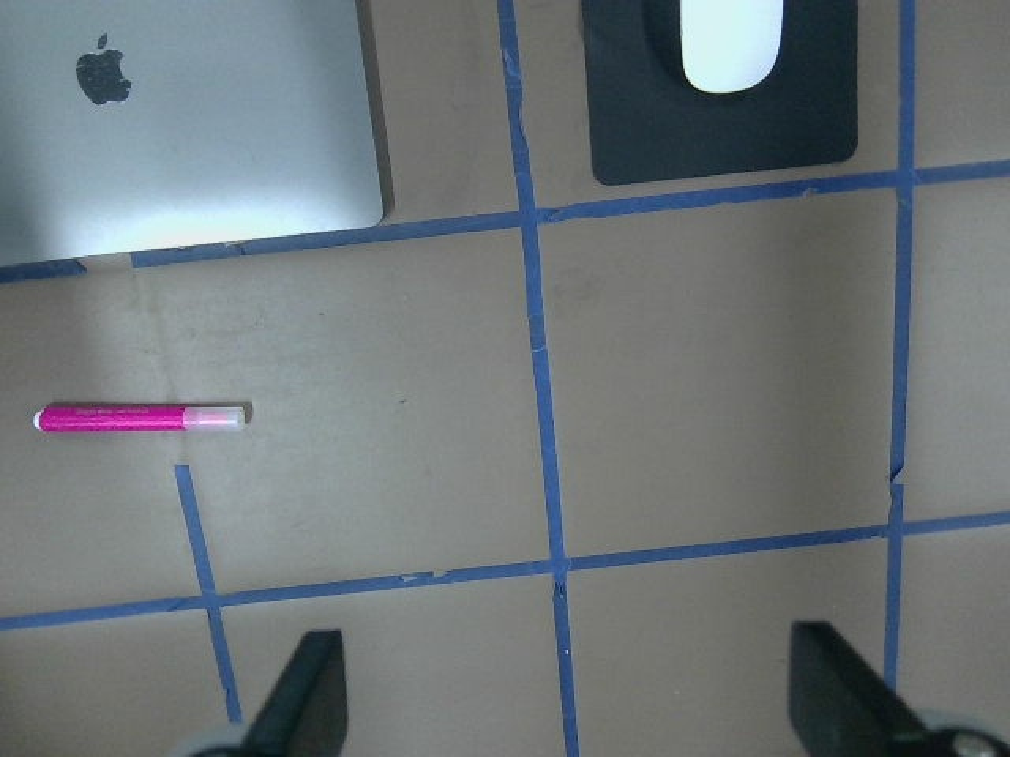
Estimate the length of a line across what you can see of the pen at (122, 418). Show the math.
Real size: about 13.7 cm
Opposite edges: (33, 418), (245, 418)
Size in pixels = 245 - 33 = 212 px
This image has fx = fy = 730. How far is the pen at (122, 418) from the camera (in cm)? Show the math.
Distance from the camera = focal length * real size / size in pixels = 730 * 13.7 / 212 = 47.2 cm
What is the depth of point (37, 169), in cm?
43.5
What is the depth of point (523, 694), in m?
0.539
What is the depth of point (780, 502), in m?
0.507
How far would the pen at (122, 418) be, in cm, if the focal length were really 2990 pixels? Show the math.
Distance from the camera = focal length * real size / size in pixels = 2990 * 13.7 / 212 = 193.2 cm
